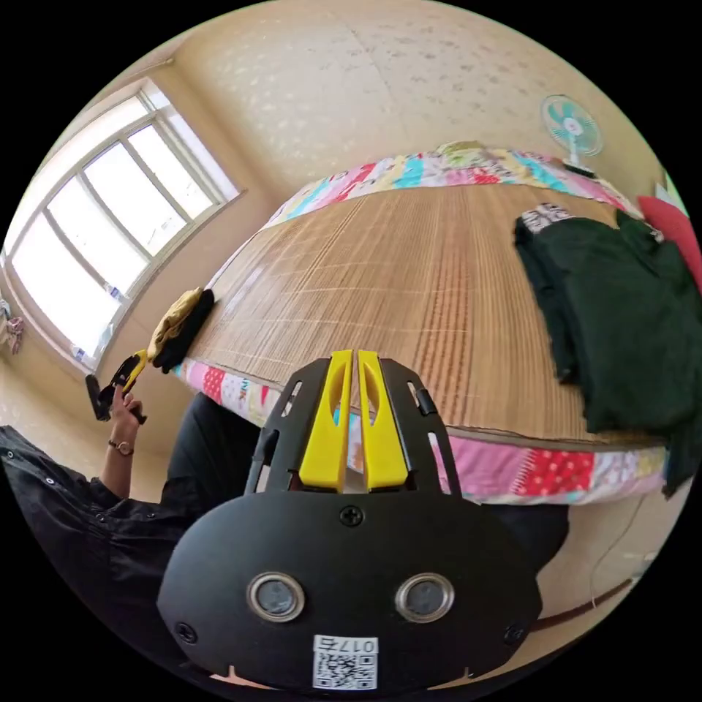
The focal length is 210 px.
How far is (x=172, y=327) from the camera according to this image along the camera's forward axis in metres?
0.636

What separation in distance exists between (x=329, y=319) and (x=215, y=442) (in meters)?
0.444

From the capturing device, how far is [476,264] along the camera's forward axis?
0.358 m

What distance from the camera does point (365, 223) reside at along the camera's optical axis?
24.45 inches

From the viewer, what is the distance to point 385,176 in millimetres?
881

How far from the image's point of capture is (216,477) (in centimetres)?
40.0

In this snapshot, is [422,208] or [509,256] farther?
[422,208]

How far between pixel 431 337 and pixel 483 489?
0.237 metres

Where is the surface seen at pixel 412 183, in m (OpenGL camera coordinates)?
(0.277, 0.800, -0.713)

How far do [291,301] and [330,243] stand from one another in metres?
0.264

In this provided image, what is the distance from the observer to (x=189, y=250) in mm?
1214

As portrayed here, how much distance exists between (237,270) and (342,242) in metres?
0.645

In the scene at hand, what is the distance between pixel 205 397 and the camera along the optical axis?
1.736 ft

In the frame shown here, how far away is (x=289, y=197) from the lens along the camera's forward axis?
1.622m

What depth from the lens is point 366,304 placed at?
0.420 metres

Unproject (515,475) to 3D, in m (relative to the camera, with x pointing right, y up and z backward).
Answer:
(0.202, -0.144, -0.178)

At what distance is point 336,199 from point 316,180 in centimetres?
96.4

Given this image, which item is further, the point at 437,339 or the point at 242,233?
the point at 242,233

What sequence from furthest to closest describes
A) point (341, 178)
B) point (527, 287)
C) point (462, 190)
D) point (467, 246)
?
point (341, 178) > point (462, 190) > point (467, 246) > point (527, 287)

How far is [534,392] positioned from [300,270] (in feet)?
2.197

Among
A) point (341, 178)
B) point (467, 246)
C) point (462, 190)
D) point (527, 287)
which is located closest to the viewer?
point (527, 287)

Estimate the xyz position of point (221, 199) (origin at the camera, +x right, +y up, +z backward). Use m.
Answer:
(-1.256, 1.538, -1.392)

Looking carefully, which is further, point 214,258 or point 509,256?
point 214,258
